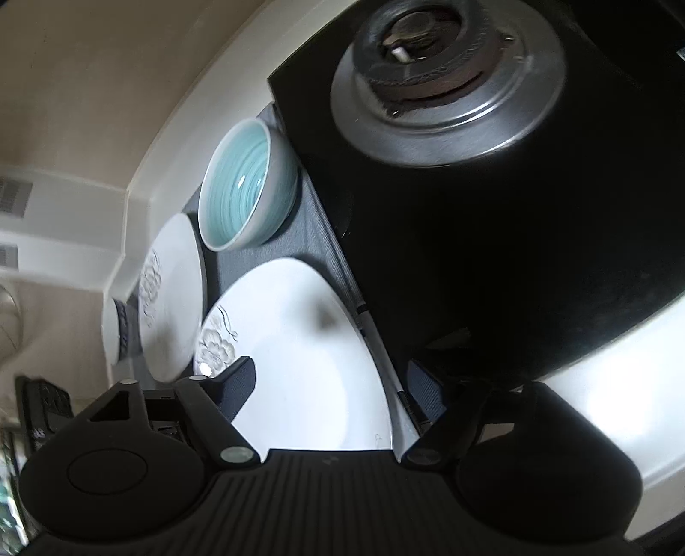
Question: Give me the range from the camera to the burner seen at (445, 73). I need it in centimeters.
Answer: I'd say 15.6 cm.

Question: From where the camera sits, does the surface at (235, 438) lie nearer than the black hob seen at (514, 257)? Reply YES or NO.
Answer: YES.

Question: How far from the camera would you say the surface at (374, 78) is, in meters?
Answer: It's 0.187 m away.

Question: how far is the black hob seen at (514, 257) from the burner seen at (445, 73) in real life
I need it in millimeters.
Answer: They're about 119 mm apart.

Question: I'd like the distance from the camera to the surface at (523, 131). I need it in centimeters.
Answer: It's roughly 15.5 cm from the lens.

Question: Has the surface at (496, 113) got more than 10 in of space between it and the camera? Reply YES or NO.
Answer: NO.

